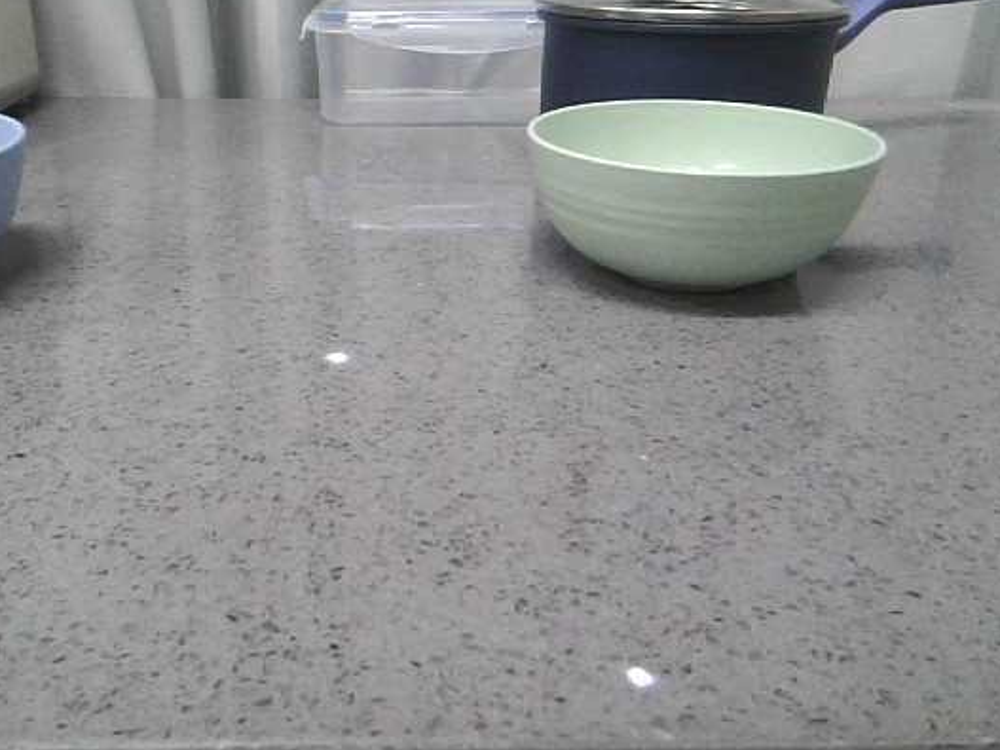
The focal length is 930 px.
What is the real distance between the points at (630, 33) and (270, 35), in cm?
36.9
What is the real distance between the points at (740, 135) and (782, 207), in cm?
11.9
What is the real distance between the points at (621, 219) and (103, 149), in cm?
54.9
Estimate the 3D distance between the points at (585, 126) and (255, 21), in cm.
43.6
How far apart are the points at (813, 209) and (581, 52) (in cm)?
21.8
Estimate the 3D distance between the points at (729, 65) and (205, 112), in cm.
44.1
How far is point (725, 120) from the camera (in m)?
0.424
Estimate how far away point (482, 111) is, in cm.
78.7
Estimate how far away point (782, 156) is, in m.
0.410
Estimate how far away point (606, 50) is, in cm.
48.9
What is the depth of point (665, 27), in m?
0.466
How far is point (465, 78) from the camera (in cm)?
80.0
